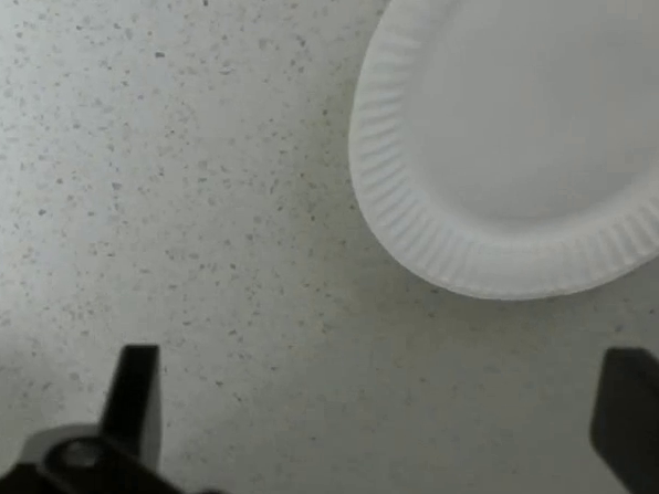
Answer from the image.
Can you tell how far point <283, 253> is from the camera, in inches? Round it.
about 17 in
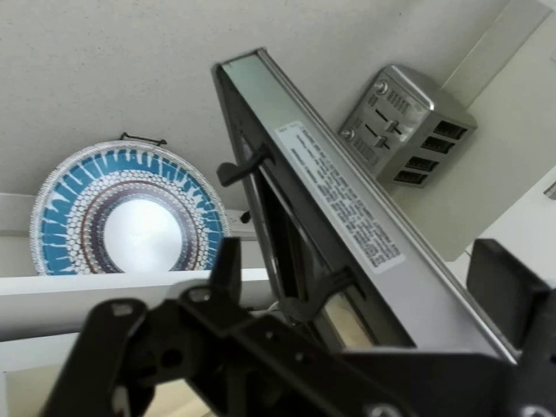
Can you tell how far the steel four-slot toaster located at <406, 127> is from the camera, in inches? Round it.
about 41 in
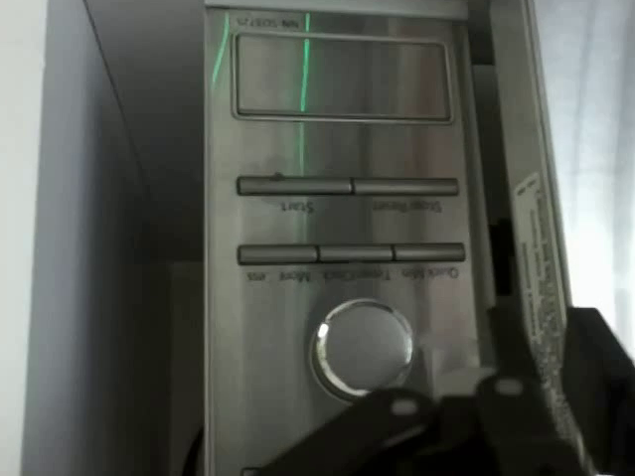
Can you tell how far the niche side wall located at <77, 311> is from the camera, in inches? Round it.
about 10 in
